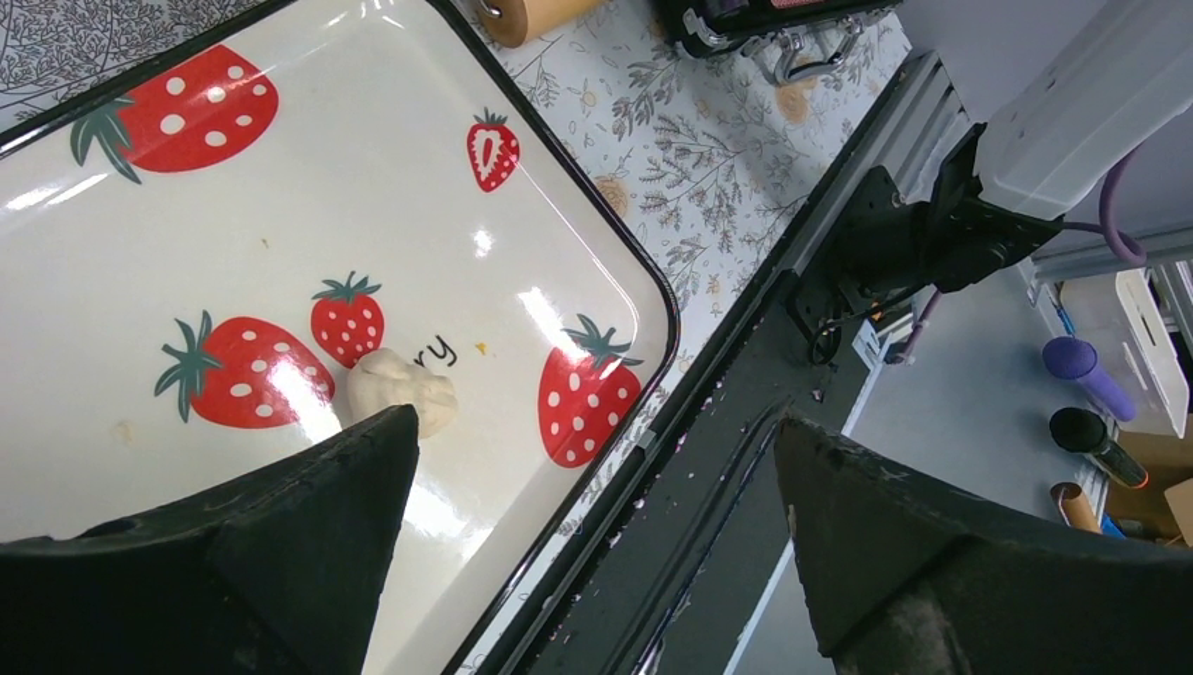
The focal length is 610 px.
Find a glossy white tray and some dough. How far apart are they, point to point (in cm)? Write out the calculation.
Glossy white tray: pixel (336, 153), depth: about 28.2 cm
Dough: pixel (387, 380), depth: about 25.4 cm
Offset in the image plane: about 11.0 cm
Depth offset = 28.2 - 25.4 = 2.8 cm
Total distance = sqrt(offset in the image plane^2 + depth offset^2) = sqrt(11.0^2 + 2.8^2) = 11.4 cm
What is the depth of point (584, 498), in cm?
33.8
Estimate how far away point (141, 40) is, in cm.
24.7
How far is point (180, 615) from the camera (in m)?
0.065
